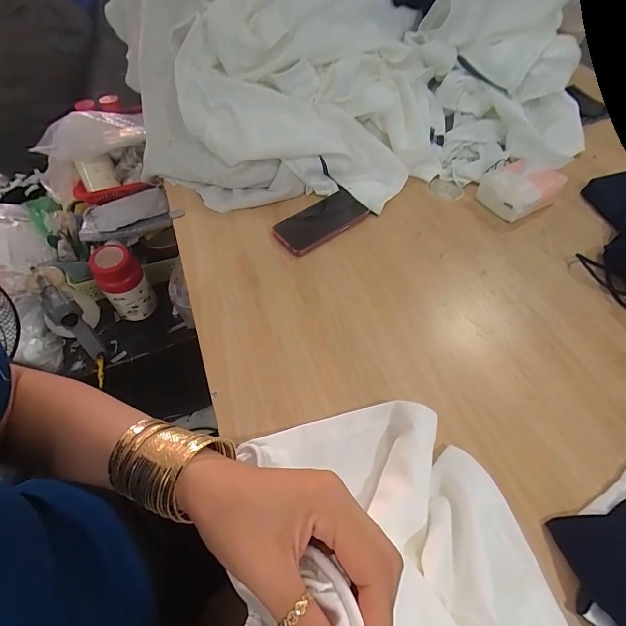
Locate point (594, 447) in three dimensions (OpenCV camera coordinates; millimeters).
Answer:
(316, 151, 404)

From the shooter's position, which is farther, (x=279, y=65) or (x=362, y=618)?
(x=279, y=65)

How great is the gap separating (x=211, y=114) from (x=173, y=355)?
0.545 meters

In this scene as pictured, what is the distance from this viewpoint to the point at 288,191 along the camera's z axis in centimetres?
60.6

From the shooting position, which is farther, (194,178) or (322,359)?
(194,178)

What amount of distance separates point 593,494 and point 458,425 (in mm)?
141

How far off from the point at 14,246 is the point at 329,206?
1.119m

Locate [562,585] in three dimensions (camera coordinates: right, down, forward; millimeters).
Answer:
(228, 250, 332)

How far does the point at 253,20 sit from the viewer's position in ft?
1.958

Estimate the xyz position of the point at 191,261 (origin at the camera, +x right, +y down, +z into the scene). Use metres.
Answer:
(-0.191, -0.080, 0.536)

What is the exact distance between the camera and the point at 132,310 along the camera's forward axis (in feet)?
2.793

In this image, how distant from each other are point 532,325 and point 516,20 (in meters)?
0.573

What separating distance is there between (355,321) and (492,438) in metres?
0.211

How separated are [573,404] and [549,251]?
263 millimetres

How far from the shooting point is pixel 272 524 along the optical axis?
174mm

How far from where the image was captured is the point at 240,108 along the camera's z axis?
21.17 inches

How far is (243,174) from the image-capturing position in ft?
1.959

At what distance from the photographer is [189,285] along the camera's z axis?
0.516 metres

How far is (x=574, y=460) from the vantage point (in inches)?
15.64

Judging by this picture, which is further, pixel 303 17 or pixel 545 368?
pixel 303 17

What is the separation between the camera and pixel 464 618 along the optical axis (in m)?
0.293

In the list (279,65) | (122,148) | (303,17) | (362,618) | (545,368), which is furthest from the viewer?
(122,148)

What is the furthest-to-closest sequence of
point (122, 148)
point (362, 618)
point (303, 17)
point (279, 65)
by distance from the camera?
point (122, 148), point (279, 65), point (303, 17), point (362, 618)
